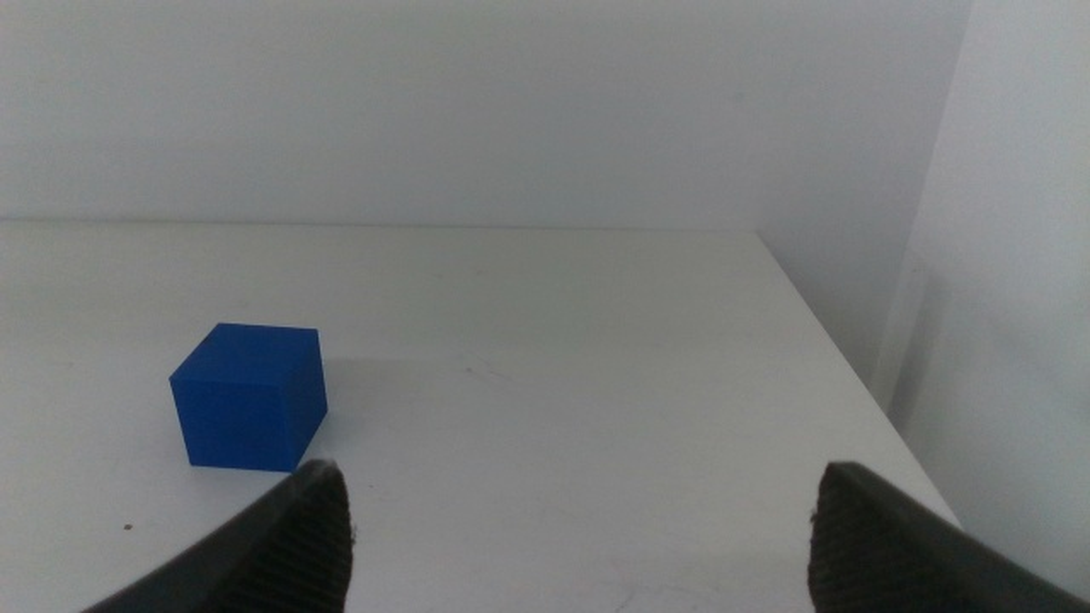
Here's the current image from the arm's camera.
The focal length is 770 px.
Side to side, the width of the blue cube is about 2.9 inches.
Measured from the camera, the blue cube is 13.8 inches away.
